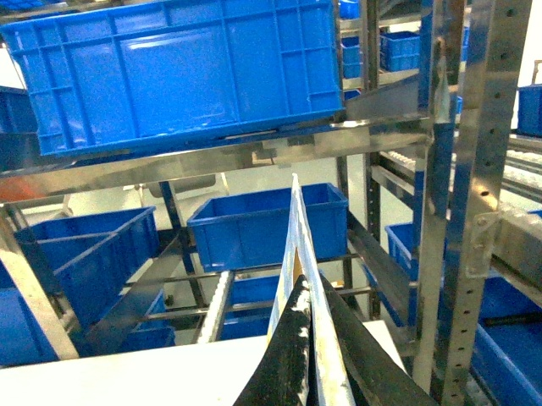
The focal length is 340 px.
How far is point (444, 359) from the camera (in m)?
0.701
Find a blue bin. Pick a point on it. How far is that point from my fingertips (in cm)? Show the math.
Where the fingertips would meet: pixel (308, 287), depth ≈ 10.0 cm
Blue bin: pixel (255, 67), depth ≈ 41.8 cm
Forward = object depth − fingertip depth = 41.8 − 10.0 = 31.8 cm
Right of the fingertips ≈ -3.8 cm
Down from the fingertips ≈ -19.9 cm
Straight-line distance = √(forward² + right² + down²) = √(31.8² + (-3.8)² + (-19.9)²) = 37.7 cm
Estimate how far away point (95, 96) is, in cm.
42.2
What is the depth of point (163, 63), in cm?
41.3
